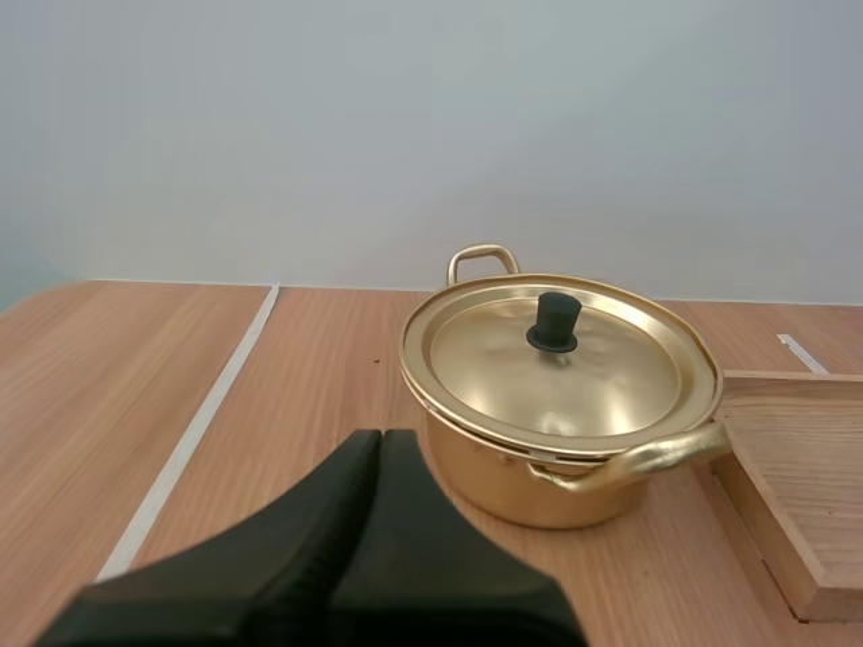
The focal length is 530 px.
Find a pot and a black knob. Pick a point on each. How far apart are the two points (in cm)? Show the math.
Pot: pixel (564, 390), depth ≈ 25.3 cm
Black knob: pixel (558, 309), depth ≈ 26.9 cm
Gap across the image ≈ 3.9 cm
Depth gap = 26.9 - 25.3 = 1.6 cm
Distance = sqrt(gap across the image^2 + depth gap^2) = sqrt(3.9^2 + 1.6^2) = 4.2 cm
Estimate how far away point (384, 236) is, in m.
0.468
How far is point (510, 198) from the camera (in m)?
0.449
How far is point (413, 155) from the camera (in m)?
0.431
